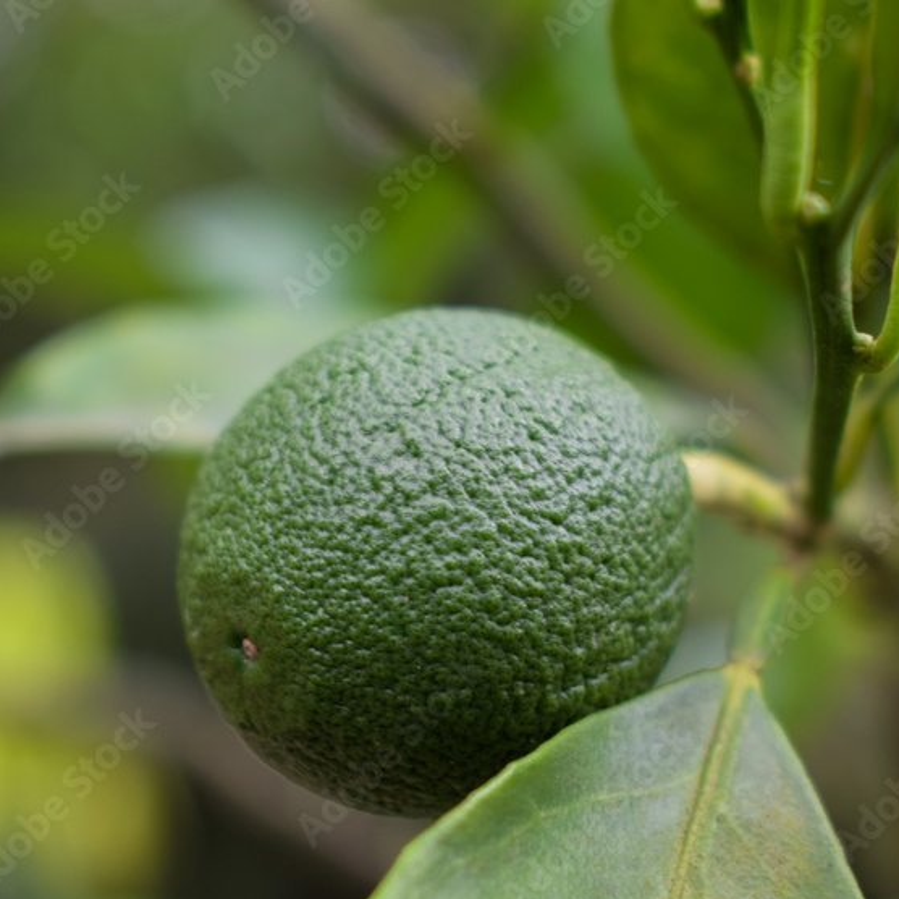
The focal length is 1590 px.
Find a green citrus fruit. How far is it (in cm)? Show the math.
Pixel: (430, 553)
Edge pixels: (217, 699), (649, 413)
Apparent span = √((649 - 217)² + (699 - 413)²) = 518 px
True span ≈ 4.8 cm
Depth = focal length × true span / apparent span = 1590 × 4.8 / 518 = 14.7 cm
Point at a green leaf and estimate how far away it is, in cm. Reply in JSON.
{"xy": [133, 382], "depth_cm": 21.4}
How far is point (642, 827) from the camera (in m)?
0.14
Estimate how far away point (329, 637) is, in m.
0.14
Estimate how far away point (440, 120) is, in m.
0.27
